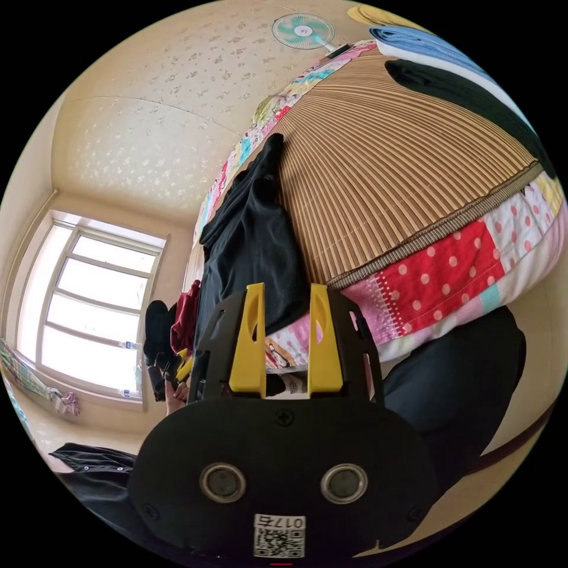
ok so point x=183, y=219 and point x=368, y=199, which one is further away from the camera in this shot
A: point x=368, y=199
B: point x=183, y=219
=> B
Say which is more distant from the camera: point x=319, y=208 or point x=388, y=159.
A: point x=388, y=159
B: point x=319, y=208
=> B
I need to know which of point x=264, y=425 and point x=203, y=285 is farther from the camera.
A: point x=203, y=285
B: point x=264, y=425
=> A
How far away does point x=171, y=226 sit from the point where this was shot?
A: 1.741 m
B: 13.619 m
C: 3.457 m
D: 6.861 m
=> A
Can you estimate how far point x=319, y=208 is from point x=183, y=219?
A: 2.242 m
B: 4.597 m
=> A
